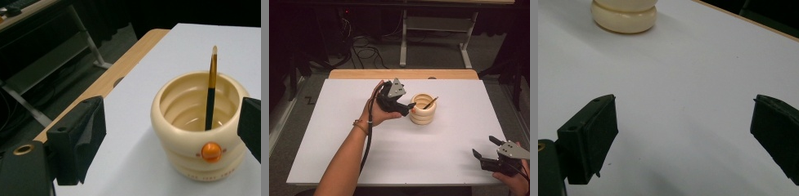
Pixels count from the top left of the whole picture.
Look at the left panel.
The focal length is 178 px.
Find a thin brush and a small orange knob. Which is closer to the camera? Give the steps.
Thin brush: at (212, 86), depth ≈ 18.7 cm
Small orange knob: at (211, 151), depth ≈ 14.7 cm
Compare the depths: 14.7 < 18.7
Answer: small orange knob
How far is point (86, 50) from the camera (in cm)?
207.2
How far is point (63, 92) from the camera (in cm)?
169.5
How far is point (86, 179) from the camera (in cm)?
25.6
